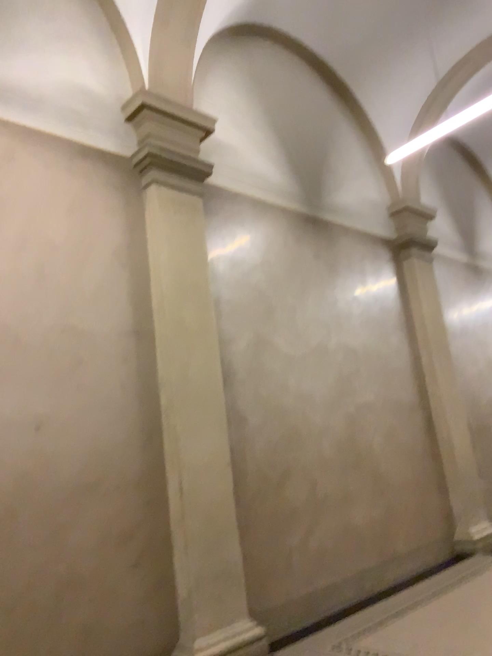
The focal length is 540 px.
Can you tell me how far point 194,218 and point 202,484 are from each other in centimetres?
231

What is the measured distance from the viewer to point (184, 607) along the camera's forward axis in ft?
13.1

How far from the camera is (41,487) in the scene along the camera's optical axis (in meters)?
3.63

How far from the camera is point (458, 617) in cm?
424

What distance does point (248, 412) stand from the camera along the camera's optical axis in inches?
196

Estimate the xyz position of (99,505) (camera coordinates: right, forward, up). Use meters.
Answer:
(-1.03, 3.88, -1.31)

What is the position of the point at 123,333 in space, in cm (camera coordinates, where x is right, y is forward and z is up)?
(-98, 439, -10)

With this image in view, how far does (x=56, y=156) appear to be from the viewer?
4352 millimetres

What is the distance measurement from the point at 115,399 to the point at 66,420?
43 cm

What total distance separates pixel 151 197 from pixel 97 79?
1260 millimetres

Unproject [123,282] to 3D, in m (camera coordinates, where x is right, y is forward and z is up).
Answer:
(-1.01, 4.52, 0.32)

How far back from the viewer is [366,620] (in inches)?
180

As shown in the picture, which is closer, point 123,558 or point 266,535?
point 123,558

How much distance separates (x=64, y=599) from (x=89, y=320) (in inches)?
76.1

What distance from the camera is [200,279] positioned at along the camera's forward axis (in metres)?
4.80

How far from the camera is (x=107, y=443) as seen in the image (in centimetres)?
405

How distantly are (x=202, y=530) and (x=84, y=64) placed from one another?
4.15m

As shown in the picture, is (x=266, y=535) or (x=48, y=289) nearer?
(x=48, y=289)

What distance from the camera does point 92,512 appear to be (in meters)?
3.83

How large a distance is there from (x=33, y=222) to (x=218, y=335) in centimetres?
177
